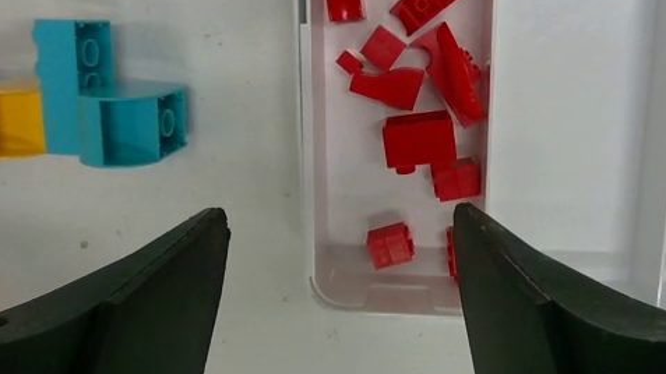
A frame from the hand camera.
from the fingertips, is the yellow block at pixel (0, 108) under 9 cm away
No.
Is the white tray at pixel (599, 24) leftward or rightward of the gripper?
It's right for the white tray at pixel (599, 24).
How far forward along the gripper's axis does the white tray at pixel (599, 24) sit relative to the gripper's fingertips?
About 12.9 cm.
